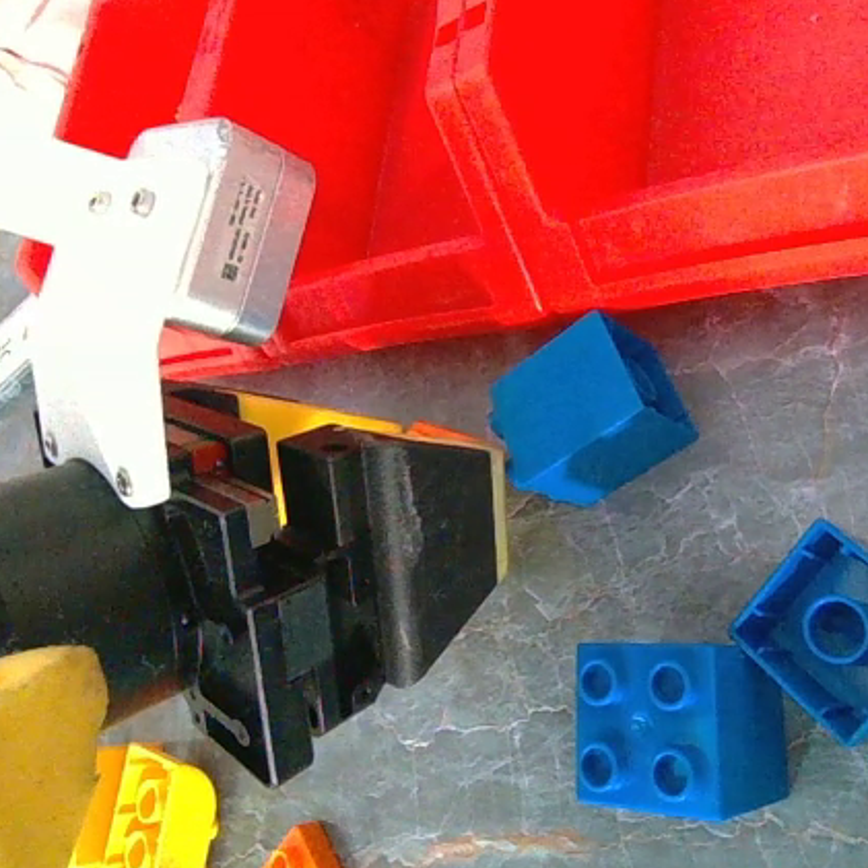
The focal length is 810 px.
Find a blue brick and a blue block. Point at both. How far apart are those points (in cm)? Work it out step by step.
Blue brick: pixel (838, 627), depth ~ 16.6 cm
Blue block: pixel (677, 722), depth ~ 15.6 cm
Gap across the image ~ 3.9 cm
Depth gap = 16.6 - 15.6 = 1.0 cm
Straight-line distance = sqrt(gap across the image**2 + depth gap**2) = sqrt(3.9**2 + 1.0**2) = 4.0 cm
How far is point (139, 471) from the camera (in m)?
0.16
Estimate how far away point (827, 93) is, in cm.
21.5
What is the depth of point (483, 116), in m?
0.19
